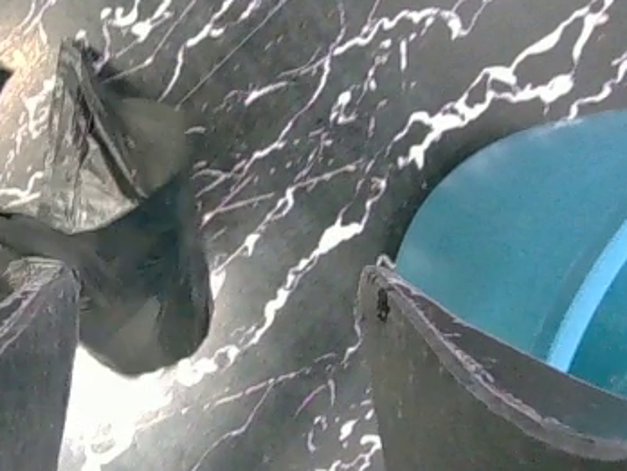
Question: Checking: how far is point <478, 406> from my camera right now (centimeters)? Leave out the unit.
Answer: 8.5

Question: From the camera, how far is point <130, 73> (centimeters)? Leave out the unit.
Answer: 42.0

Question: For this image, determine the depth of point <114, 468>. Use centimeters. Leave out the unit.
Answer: 45.3

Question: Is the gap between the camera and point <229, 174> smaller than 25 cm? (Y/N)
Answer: N

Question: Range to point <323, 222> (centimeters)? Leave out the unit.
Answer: 44.6

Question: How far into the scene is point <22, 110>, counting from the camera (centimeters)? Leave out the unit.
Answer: 41.6

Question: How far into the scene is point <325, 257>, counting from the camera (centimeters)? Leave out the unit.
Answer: 44.9

